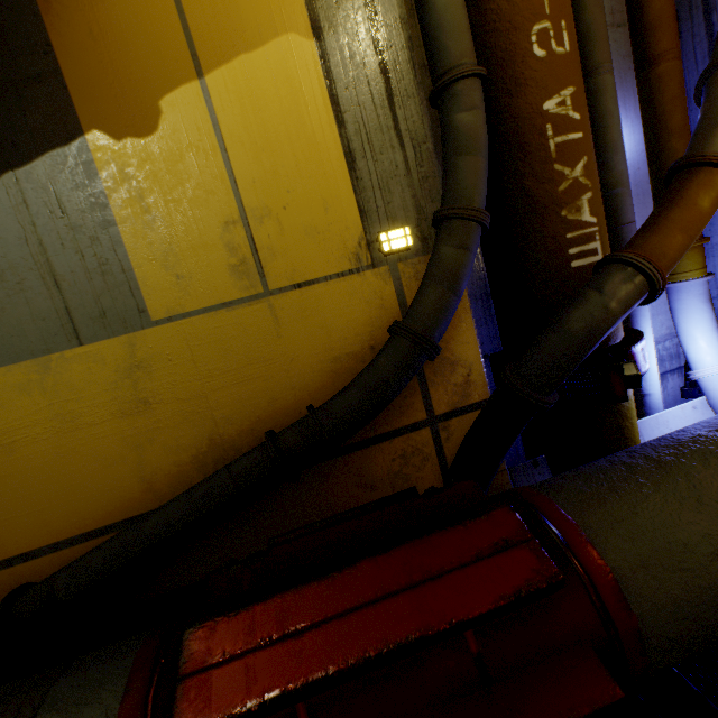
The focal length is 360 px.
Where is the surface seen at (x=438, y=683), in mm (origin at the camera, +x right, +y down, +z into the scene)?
(245, 1006, 1112)

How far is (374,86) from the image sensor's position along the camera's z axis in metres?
2.08

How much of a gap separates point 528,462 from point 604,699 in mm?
1571

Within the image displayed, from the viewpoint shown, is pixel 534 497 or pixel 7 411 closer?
pixel 534 497

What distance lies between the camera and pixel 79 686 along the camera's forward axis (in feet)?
4.02

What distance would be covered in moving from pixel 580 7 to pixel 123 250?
321 centimetres

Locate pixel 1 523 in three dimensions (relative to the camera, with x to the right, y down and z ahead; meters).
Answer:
(-1.97, 0.91, 1.98)

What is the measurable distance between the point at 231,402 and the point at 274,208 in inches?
45.5

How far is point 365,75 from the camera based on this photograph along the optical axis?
6.79 ft

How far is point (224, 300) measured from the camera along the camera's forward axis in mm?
2064

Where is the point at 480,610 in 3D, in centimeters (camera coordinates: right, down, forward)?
(39, 80, 115)

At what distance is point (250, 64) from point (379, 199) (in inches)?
38.8

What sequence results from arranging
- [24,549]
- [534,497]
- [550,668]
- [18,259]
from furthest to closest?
[24,549], [18,259], [534,497], [550,668]

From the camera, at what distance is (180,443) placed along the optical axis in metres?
2.10

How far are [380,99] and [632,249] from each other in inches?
63.3

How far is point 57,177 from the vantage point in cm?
186

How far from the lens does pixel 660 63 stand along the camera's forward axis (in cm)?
246

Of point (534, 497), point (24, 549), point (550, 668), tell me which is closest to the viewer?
point (550, 668)

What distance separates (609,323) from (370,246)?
133cm

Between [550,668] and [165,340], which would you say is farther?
[165,340]

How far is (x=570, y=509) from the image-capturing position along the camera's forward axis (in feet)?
4.69

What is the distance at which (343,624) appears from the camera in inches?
46.3
